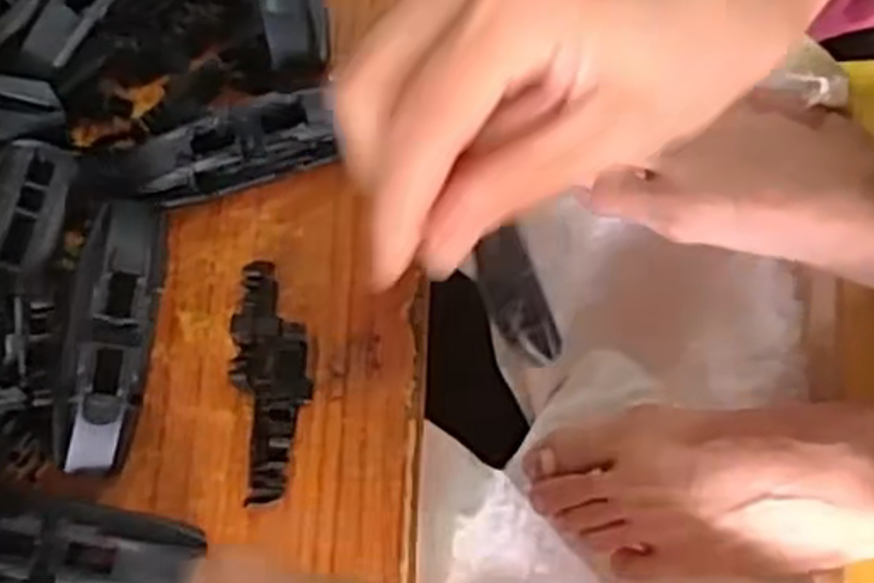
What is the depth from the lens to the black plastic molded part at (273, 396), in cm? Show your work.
Opposite edges: (254, 260), (279, 500)
Actual span across the line of sight: about 6.5 cm
Apparent span = sqrt((279 - 254)^2 + (500 - 260)^2) = 241 px
Focal length: about 1080 px
Distance from the camera = focal length * actual span / apparent span = 1080 * 6.5 / 241 = 29.1 cm
